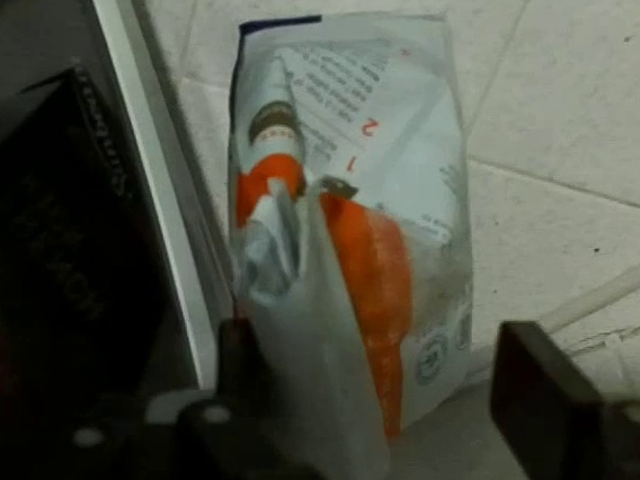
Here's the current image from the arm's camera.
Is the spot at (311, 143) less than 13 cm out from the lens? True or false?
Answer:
False
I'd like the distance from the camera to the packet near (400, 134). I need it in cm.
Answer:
23.1 cm
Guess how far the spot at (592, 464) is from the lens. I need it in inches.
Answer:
5.0 in
